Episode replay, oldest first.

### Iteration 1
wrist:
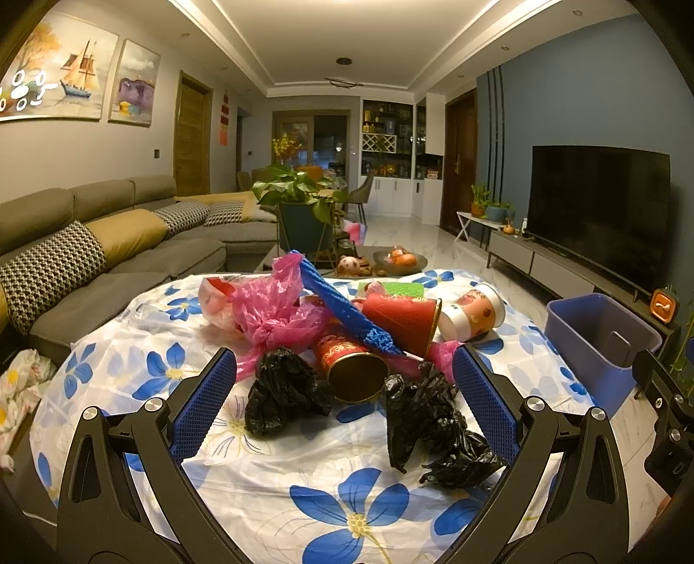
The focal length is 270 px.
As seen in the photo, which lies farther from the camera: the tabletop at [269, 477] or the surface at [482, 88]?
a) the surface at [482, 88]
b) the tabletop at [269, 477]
a) the surface at [482, 88]
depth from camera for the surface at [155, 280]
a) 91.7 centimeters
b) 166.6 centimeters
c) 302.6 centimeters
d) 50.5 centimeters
a) 91.7 centimeters

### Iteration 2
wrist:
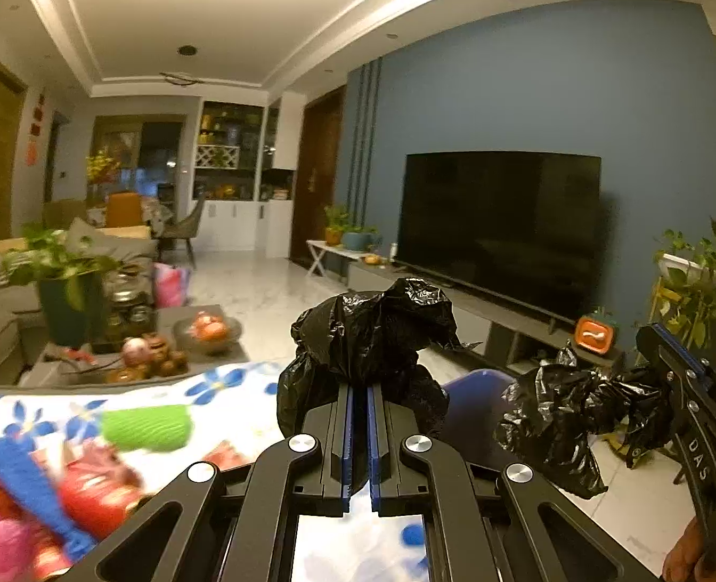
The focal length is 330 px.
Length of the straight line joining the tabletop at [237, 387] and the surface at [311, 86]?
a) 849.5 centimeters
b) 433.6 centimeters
b) 433.6 centimeters
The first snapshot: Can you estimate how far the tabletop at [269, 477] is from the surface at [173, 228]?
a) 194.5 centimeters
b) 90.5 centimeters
a) 194.5 centimeters
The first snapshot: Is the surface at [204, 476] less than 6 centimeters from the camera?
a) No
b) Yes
a) No
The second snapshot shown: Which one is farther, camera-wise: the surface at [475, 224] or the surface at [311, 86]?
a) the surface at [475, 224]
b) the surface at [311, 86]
b) the surface at [311, 86]
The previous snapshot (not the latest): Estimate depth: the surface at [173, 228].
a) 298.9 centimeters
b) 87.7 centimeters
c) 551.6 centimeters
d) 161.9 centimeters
d) 161.9 centimeters
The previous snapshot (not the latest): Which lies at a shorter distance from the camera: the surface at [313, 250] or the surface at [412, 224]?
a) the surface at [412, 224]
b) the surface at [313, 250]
b) the surface at [313, 250]
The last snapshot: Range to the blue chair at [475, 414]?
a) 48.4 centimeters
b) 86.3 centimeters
a) 48.4 centimeters
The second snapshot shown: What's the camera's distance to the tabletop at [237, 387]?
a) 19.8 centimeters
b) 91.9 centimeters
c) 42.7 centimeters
c) 42.7 centimeters
